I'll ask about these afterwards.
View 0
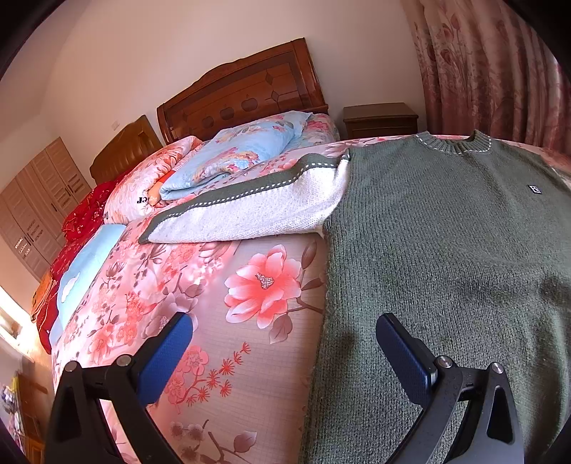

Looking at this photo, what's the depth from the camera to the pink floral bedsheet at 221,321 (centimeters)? 18.2 centimeters
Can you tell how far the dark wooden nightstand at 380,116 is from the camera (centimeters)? 100.4 centimeters
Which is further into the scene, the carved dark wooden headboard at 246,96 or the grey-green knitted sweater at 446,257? the carved dark wooden headboard
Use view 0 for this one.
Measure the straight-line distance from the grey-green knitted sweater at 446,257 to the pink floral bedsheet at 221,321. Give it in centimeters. 19.4 centimeters
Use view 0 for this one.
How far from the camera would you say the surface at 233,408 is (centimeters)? 12.5 centimeters
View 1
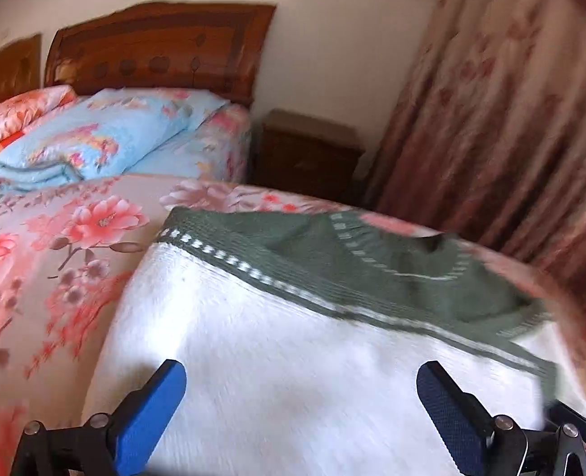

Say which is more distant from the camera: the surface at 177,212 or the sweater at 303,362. the surface at 177,212
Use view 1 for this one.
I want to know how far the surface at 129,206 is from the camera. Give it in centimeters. 23.0 centimeters
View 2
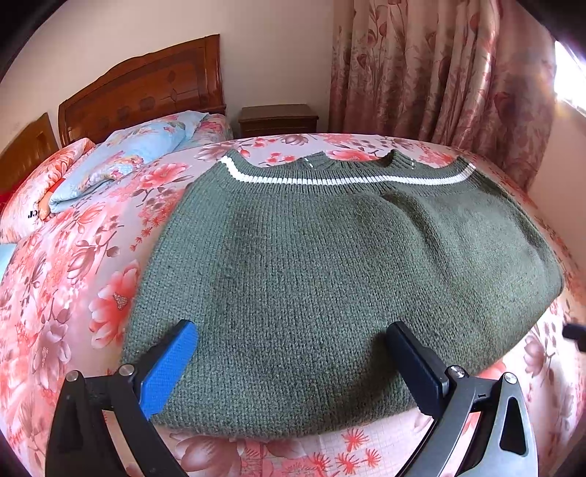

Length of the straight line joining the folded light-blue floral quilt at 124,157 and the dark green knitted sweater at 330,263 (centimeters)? 76.4 centimeters
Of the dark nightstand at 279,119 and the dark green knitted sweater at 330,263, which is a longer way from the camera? the dark nightstand
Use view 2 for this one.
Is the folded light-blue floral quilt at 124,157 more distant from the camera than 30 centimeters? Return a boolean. true
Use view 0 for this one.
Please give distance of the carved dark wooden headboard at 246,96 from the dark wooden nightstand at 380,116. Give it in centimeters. 93.5 centimeters
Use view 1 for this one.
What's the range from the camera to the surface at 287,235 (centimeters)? 21.7 centimeters
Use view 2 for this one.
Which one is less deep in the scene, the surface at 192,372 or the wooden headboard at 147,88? the surface at 192,372
